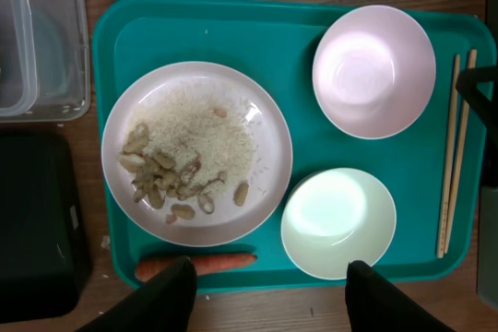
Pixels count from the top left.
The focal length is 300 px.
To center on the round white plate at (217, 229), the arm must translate left.
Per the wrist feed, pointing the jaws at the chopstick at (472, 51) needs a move up.
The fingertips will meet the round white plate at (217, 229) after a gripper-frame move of 5.9 cm to the left, 13.1 cm down and 19.1 cm forward.
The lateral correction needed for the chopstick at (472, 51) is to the right.
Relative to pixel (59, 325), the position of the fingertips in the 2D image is higher.
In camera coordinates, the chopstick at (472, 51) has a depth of 32.5 cm.
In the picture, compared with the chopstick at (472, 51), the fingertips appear lower.
